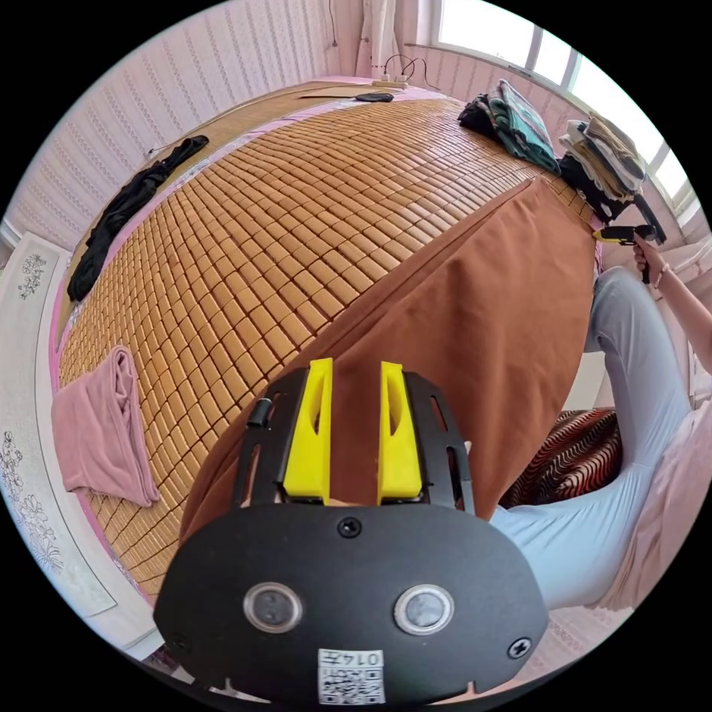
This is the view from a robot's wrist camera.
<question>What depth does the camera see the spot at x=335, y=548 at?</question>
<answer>1.6 inches</answer>
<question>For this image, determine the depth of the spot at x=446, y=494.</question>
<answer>2.3 inches</answer>
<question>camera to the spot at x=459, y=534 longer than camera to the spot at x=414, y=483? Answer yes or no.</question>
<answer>no</answer>
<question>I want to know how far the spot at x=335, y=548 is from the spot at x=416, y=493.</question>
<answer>1.3 inches</answer>
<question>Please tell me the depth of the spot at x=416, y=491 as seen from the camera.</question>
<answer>2.3 inches</answer>
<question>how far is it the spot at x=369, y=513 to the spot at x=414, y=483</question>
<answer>0.8 inches</answer>
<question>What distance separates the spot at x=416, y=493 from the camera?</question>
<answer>2.3 inches</answer>
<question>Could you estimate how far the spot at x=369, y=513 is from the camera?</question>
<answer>1.9 inches</answer>
